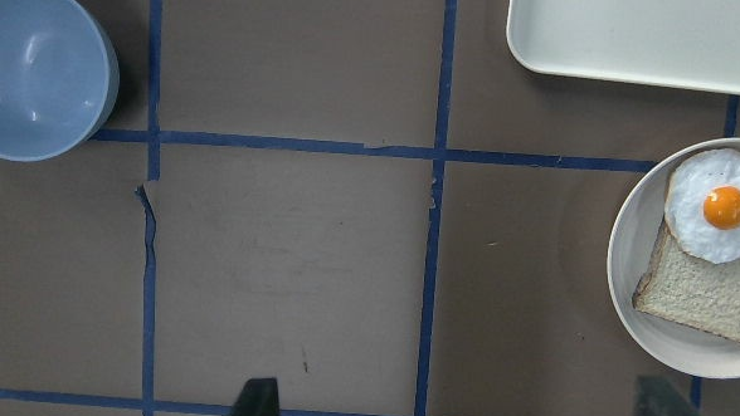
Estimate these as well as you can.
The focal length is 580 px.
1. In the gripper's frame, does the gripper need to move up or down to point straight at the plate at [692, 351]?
down
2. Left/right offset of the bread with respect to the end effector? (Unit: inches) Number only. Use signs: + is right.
9.7
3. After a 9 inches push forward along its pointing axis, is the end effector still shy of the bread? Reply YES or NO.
YES
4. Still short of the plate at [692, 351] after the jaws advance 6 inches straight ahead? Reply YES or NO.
YES
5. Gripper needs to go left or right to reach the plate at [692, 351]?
right
